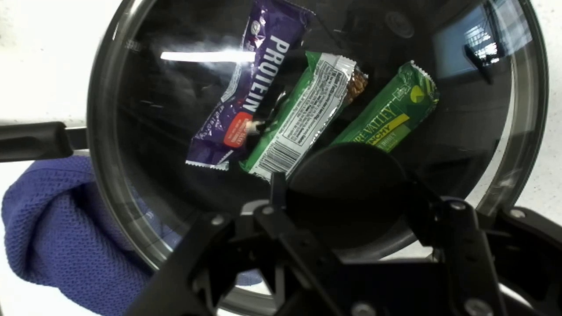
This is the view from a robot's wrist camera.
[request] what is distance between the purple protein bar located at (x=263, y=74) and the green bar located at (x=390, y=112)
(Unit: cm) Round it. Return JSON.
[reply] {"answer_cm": 11}
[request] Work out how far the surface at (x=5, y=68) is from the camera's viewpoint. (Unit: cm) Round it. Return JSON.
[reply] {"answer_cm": 26}
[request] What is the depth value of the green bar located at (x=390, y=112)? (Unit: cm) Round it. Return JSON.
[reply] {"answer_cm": 26}
